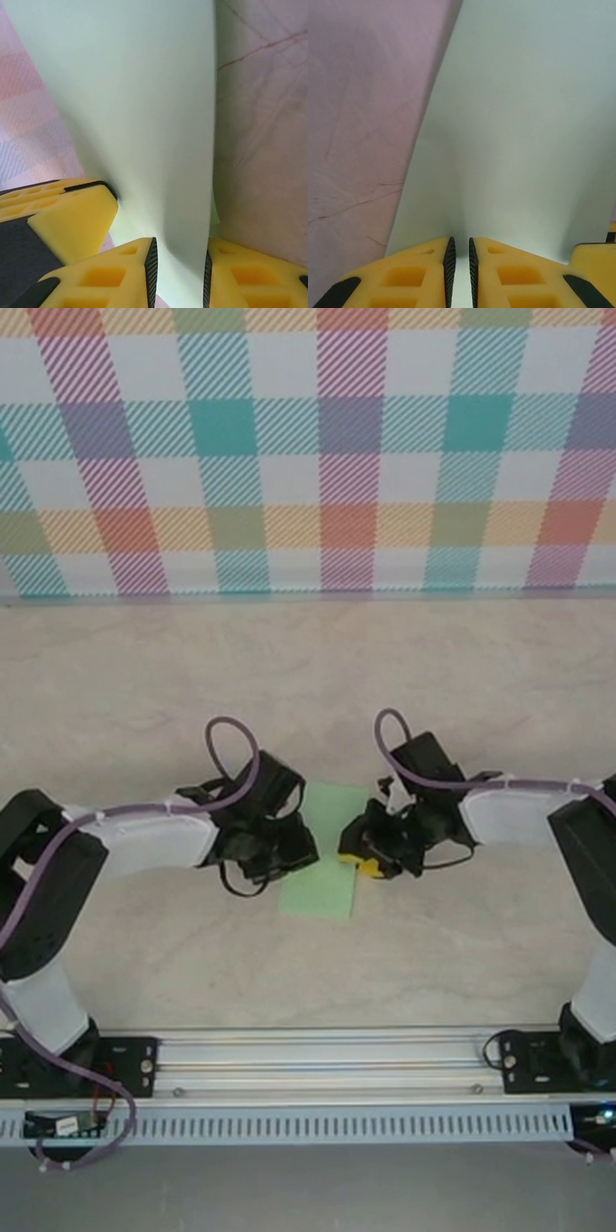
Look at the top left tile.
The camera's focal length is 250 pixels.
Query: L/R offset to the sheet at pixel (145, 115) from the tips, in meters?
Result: I'd say 0.011 m to the left.
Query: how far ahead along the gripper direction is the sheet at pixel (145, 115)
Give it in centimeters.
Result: Approx. 1.1 cm.
